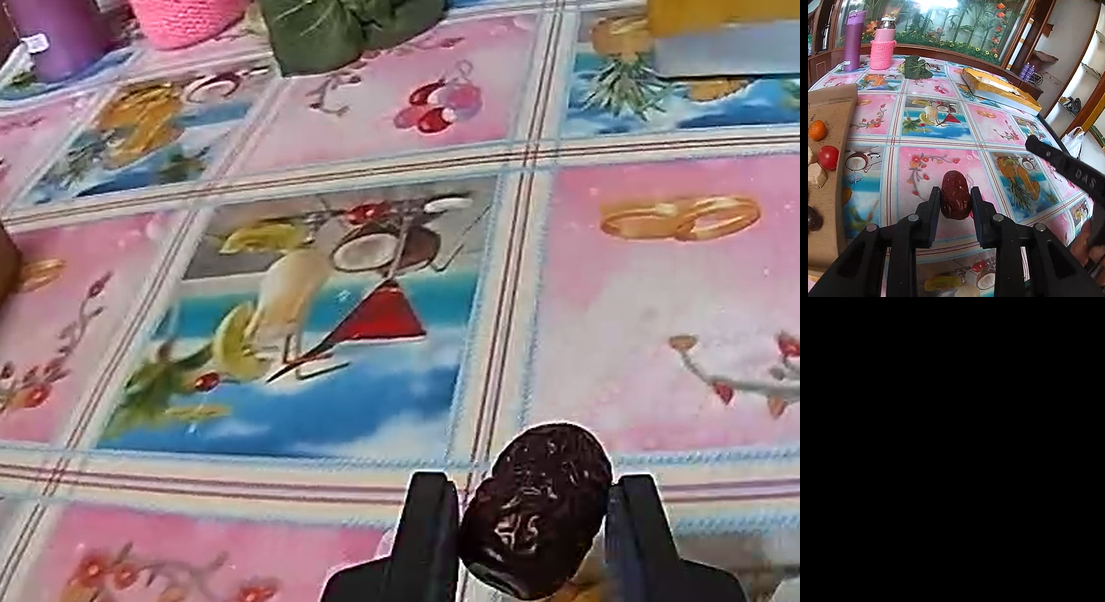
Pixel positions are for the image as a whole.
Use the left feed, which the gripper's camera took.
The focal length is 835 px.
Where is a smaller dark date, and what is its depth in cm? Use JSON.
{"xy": [534, 523], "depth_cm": 11.5}
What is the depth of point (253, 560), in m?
0.21
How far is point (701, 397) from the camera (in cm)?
22.2
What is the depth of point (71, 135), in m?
0.44
